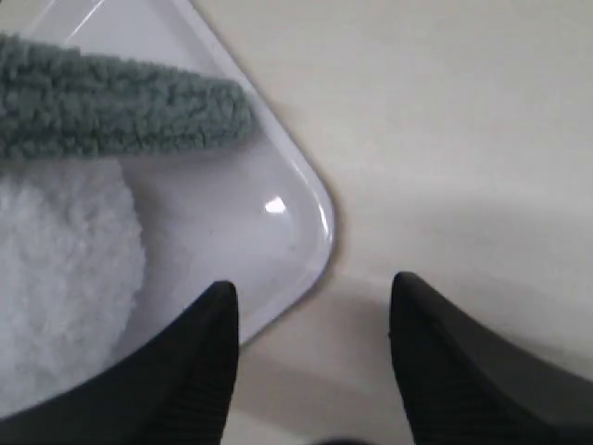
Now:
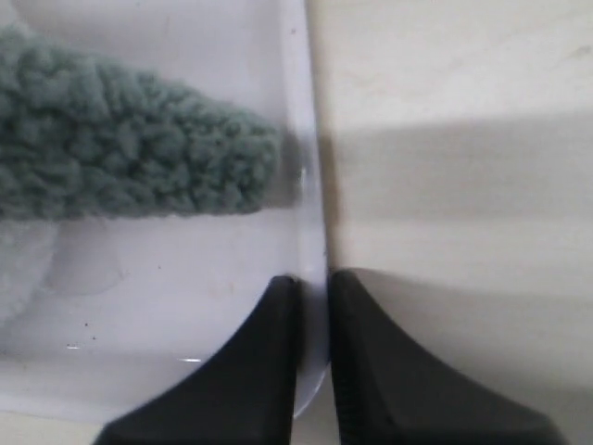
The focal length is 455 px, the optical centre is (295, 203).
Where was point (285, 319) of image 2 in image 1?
on the gripper
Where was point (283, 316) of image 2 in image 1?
on the gripper
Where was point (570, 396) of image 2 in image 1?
out of view
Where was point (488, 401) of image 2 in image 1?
on the gripper
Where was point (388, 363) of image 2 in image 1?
on the gripper
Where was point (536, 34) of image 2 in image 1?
out of view
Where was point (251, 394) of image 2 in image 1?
on the gripper
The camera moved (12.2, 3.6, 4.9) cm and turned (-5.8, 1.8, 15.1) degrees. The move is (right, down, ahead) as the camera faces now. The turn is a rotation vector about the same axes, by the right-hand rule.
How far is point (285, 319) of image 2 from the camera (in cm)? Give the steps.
Match in image 1: it moves with the camera, so can't triangulate
Estimated depth ≈ 9.3 cm
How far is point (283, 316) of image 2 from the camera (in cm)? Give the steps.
Match in image 1: it moves with the camera, so can't triangulate
Estimated depth ≈ 9.3 cm
